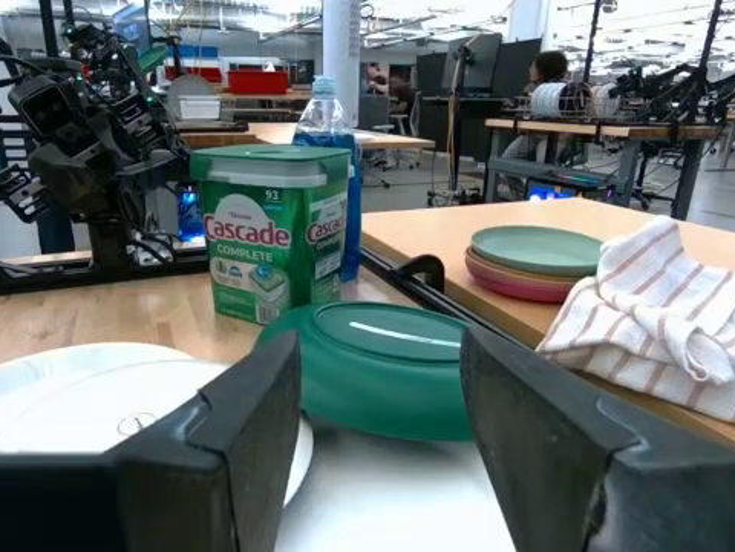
pixel x=228, y=223 observed depth	56 centimetres
the plates at x=377, y=362 distance to camera	37 centimetres
farther from viewpoint pixel x=489, y=100 vs pixel x=395, y=252	pixel x=489, y=100
camera range gap pixel x=112, y=299 over pixel x=484, y=483	28 centimetres
